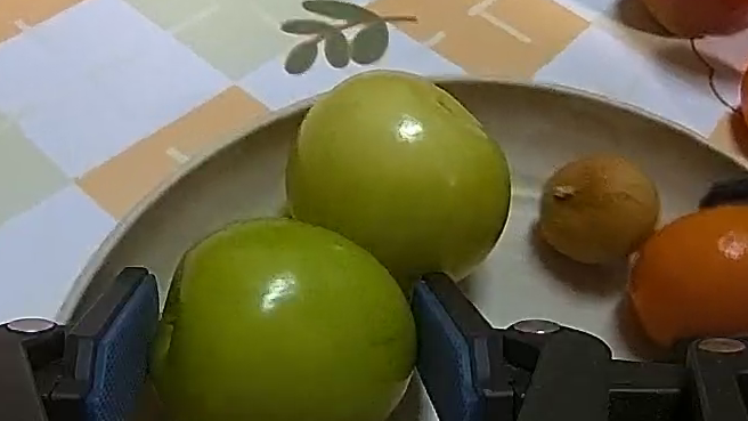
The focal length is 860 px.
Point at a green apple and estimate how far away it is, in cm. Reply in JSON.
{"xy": [287, 343], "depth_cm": 13.0}
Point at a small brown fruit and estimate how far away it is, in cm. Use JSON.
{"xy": [598, 210], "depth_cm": 18.3}
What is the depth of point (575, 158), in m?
0.207
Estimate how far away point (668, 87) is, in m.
0.258
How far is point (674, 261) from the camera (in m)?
0.168
